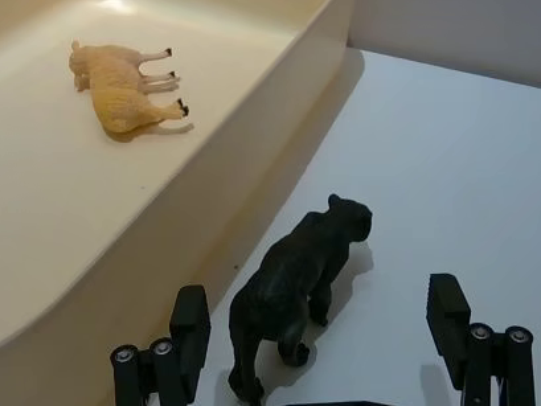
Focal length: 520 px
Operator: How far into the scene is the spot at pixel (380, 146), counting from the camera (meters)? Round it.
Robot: Close to 0.31 m.
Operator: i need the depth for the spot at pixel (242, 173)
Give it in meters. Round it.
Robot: That's 0.25 m.
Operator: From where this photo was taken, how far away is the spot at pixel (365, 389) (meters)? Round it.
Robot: About 0.22 m from the camera.
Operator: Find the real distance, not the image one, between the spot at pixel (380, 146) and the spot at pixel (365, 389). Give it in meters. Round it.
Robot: roughly 0.15 m
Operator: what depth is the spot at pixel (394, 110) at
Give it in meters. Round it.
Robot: I'd estimate 0.33 m.
